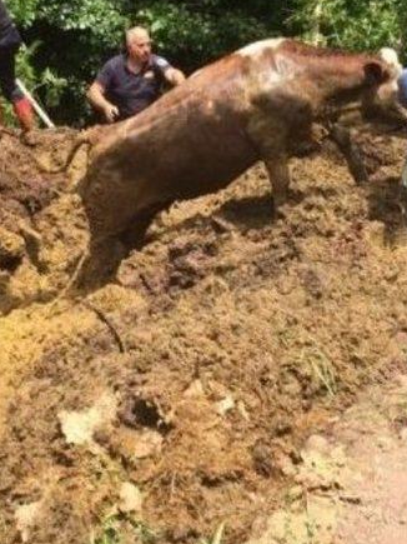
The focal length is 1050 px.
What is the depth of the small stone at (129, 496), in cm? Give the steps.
Opposite edges: (130, 482), (130, 516)
True span ≈ 15.1 cm
Span in the image = 516 − 482 = 34 px
Depth = focal length × true span ÷ span in the image = 1050 × 15.1 ÷ 34 = 466.3 cm
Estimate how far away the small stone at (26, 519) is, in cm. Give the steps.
Opposite edges: (41, 500), (20, 542)
True span ≈ 20.5 cm
Span in the image = √((41 − 20)² + (542 − 500)²) = 47 px
Depth = focal length × true span ÷ span in the image = 1050 × 20.5 ÷ 47 = 458.0 cm
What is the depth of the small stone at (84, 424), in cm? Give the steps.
Opposite edges: (56, 417), (116, 417)
True span ≈ 29.2 cm
Span in the image = 116 − 56 = 60 px
Depth = focal length × true span ÷ span in the image = 1050 × 29.2 ÷ 60 = 511.0 cm
